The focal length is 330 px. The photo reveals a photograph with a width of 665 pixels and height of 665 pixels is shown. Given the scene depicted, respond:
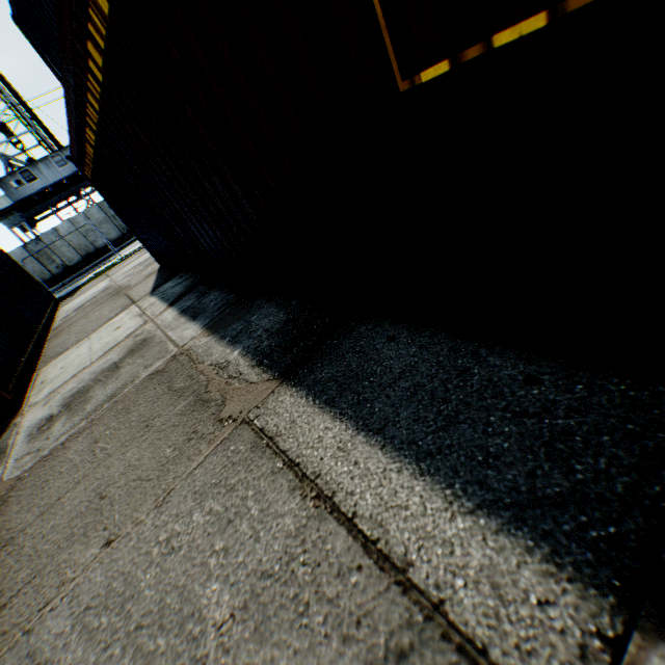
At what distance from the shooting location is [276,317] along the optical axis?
10.8 ft

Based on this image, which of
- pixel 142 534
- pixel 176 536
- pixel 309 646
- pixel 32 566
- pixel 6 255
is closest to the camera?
pixel 309 646

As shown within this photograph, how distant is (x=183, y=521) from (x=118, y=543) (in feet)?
1.52

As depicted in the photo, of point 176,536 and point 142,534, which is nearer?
point 176,536

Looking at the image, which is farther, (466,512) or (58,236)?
(58,236)

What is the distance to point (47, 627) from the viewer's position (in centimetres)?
171

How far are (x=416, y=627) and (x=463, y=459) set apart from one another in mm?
596

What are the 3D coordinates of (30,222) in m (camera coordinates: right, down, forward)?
(-31.94, -11.60, 35.19)

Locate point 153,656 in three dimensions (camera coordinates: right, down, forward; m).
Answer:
(-0.73, 1.32, 1.36)

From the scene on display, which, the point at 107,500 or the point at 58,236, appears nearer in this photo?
the point at 107,500

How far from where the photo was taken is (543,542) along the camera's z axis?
3.52 feet

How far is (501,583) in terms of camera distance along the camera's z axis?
1046 mm

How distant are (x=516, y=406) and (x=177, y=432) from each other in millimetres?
2304

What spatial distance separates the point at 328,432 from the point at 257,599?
0.78 meters

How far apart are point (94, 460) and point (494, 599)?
306 cm

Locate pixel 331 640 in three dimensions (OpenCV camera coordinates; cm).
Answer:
(0, 105, 113)

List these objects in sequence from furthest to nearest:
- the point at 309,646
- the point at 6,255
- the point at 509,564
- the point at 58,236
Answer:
1. the point at 58,236
2. the point at 6,255
3. the point at 309,646
4. the point at 509,564

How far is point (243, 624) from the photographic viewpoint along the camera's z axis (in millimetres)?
1294

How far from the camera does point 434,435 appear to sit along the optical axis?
5.04 ft

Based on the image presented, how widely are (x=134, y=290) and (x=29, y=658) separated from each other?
7.89 meters

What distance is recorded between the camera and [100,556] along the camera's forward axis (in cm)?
192

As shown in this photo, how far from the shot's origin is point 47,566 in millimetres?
2055

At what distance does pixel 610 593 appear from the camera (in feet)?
3.04
